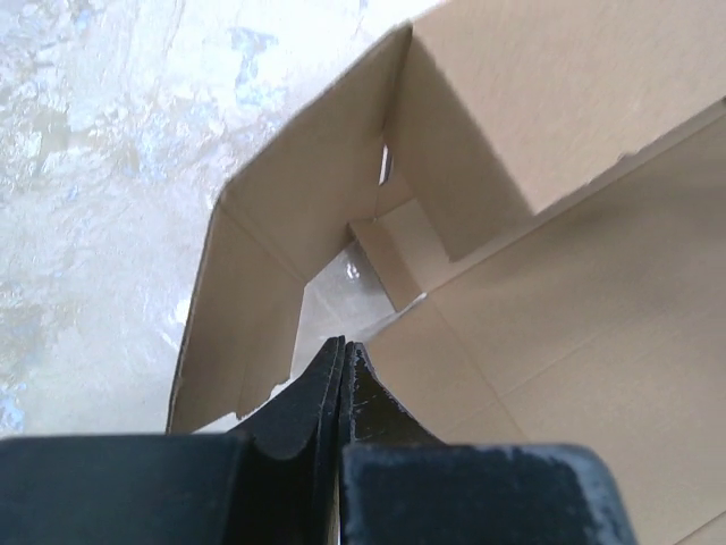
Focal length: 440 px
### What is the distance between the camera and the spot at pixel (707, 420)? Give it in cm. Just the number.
26.0

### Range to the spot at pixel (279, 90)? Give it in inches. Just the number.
11.6

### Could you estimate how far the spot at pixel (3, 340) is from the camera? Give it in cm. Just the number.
27.0

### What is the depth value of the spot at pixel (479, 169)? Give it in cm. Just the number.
12.0

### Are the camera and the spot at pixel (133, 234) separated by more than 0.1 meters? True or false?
true

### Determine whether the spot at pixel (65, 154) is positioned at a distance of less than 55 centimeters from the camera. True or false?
true

